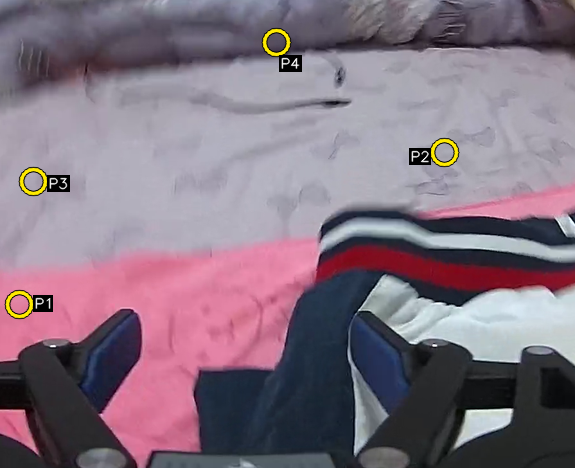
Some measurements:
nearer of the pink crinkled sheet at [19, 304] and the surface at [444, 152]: the pink crinkled sheet at [19, 304]
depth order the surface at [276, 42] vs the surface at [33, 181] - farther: the surface at [276, 42]
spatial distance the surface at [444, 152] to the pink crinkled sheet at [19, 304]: 40 cm
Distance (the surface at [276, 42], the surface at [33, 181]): 45 cm
